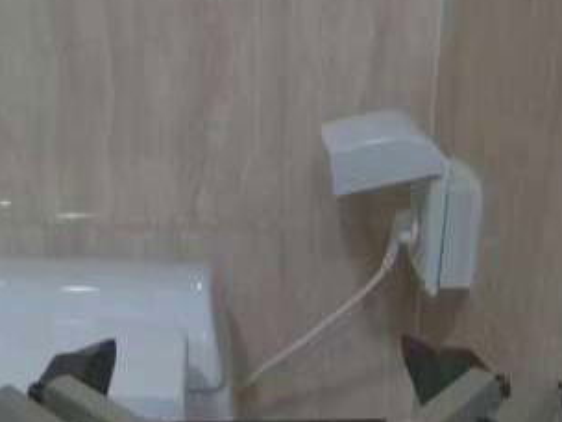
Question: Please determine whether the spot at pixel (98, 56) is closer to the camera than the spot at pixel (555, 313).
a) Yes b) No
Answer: b

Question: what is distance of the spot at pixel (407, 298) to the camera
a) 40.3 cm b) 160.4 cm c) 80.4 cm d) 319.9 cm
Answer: c

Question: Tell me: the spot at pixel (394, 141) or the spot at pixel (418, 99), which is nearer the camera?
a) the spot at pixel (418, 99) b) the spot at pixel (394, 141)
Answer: b

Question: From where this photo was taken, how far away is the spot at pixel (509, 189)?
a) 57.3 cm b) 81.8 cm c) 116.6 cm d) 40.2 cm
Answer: a

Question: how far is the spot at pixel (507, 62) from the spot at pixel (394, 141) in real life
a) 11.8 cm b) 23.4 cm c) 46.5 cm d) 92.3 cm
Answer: a

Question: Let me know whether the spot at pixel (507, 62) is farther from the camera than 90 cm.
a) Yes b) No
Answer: b

